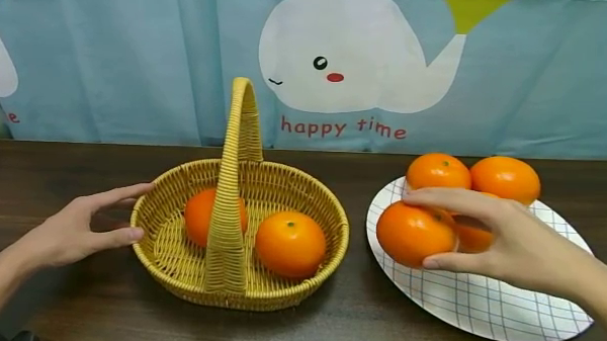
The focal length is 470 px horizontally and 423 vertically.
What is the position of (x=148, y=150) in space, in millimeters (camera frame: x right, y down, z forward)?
(-256, -34, 760)

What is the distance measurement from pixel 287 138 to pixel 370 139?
0.124 meters

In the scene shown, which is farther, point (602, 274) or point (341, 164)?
point (341, 164)

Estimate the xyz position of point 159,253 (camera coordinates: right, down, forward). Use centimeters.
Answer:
(-17.4, 11.2, 57.1)

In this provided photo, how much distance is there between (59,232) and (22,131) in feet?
1.068

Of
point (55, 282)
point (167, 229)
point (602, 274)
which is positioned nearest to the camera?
point (602, 274)

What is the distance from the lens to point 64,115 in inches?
25.69

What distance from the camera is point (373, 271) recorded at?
603mm

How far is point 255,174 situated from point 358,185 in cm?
16.9

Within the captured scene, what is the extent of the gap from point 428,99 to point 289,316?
1.171ft

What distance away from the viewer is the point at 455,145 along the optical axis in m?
0.744

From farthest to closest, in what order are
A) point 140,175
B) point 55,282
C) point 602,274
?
1. point 140,175
2. point 55,282
3. point 602,274

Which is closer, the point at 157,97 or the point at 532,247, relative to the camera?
the point at 532,247

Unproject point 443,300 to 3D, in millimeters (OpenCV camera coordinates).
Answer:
(147, 152, 580)

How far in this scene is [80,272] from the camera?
555mm

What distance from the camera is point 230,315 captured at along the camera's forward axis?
540 millimetres

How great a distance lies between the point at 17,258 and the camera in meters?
0.419

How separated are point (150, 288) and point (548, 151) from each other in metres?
0.602

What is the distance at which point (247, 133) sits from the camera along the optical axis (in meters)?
0.572

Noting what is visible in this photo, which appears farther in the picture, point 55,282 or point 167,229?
point 167,229

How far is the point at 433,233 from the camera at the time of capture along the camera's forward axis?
51.1 centimetres

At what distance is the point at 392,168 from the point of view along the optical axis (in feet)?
2.425

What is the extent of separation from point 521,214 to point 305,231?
0.202 m
